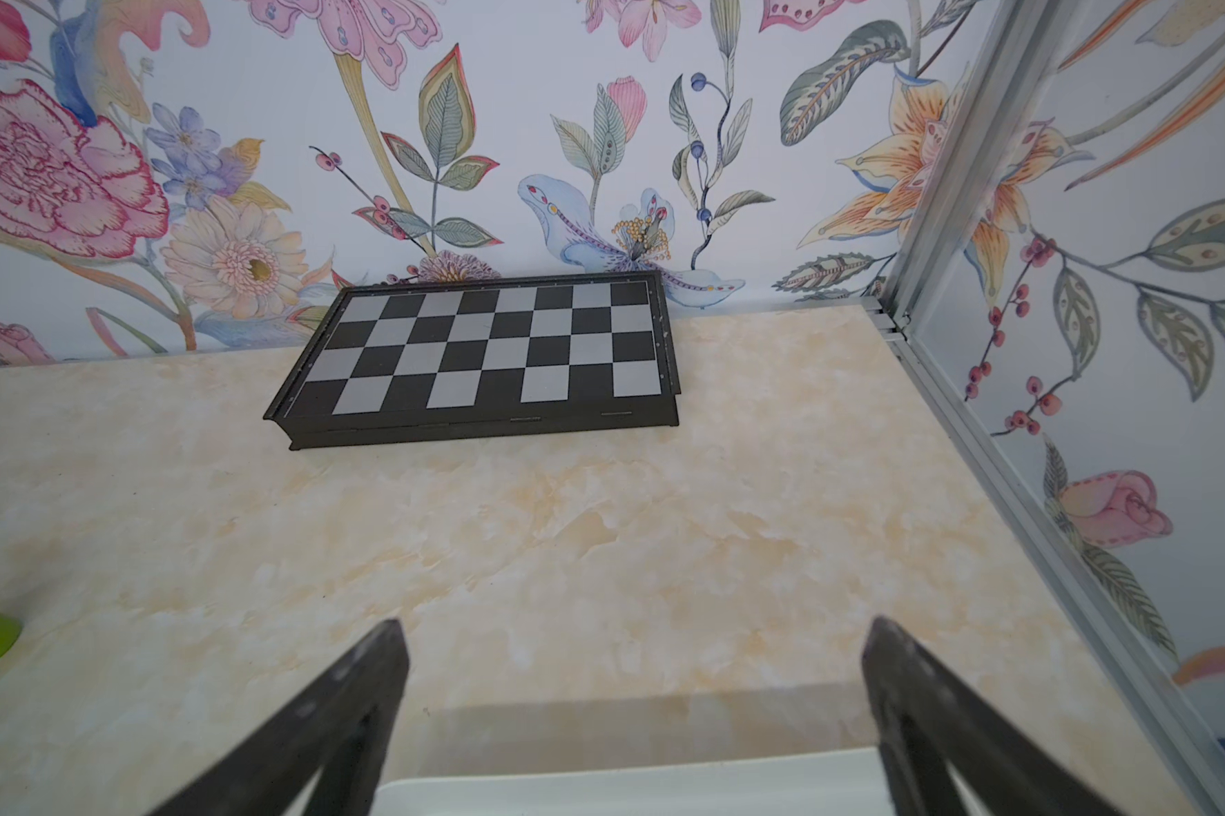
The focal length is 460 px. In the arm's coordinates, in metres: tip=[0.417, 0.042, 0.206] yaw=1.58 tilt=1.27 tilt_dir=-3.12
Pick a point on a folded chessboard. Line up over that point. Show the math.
Folded chessboard: pixel (481, 358)
Where the gripper would land: (646, 792)
Offset right in the image ≈ -0.137 m
Offset up in the image ≈ 0.264 m
Image right, in the arm's axes = (cos(yaw), sin(yaw)) = (cos(1.58), sin(1.58)) = (-0.009, 1.000)
Image up, in the arm's axes = (-sin(yaw), cos(yaw)) = (-1.000, -0.009)
Move = offset right × image right + offset up × image up = -0.137 × (-0.009, 1.000) + 0.264 × (-1.000, -0.009) = (-0.263, -0.139) m
New position = tip + move = (0.417, 0.042) + (-0.263, -0.139) = (0.154, -0.097) m
Length of the move = √((-0.263)² + (-0.139)²) = 0.297 m
Already lined up (within 0.02 m)? 0.297 ≥ 0.02, so no
